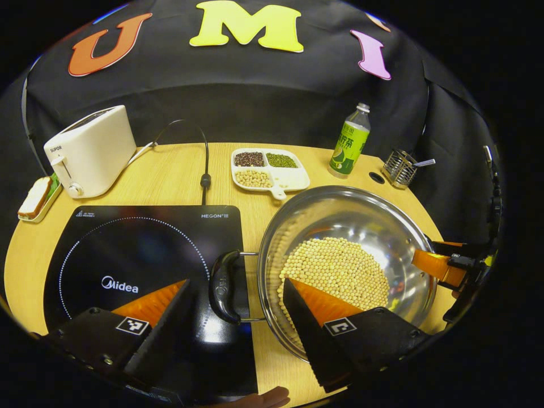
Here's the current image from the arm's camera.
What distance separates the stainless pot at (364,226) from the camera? From the viewpoint of this photo, the stainless pot at (364,226) is 0.26 metres away.
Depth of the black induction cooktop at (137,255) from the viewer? The range from the camera to the black induction cooktop at (137,255) is 0.14 metres.
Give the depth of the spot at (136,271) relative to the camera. Along the camera's viewing axis, the spot at (136,271) is 0.13 metres out.
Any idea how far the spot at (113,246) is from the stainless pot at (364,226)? As the crow flies, the spot at (113,246) to the stainless pot at (364,226) is 0.34 metres.
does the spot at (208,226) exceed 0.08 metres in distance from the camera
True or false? True.
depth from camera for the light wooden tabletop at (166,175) The range from the camera to the light wooden tabletop at (166,175) is 0.32 metres.
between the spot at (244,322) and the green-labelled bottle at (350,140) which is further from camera Looking at the spot at (244,322) and the green-labelled bottle at (350,140), the one further back is the green-labelled bottle at (350,140).
